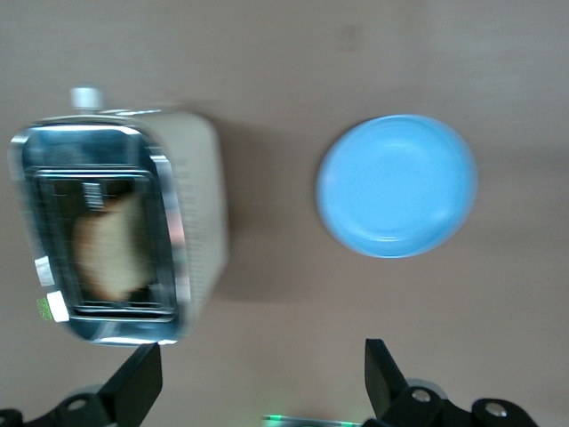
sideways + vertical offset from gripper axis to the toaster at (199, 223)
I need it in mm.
Left 89mm; up 35mm.

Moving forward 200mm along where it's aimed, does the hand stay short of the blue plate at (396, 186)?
Yes.

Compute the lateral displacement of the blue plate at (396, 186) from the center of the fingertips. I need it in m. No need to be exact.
Right 0.16m.

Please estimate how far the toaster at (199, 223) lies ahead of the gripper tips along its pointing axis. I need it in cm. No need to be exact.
23cm.

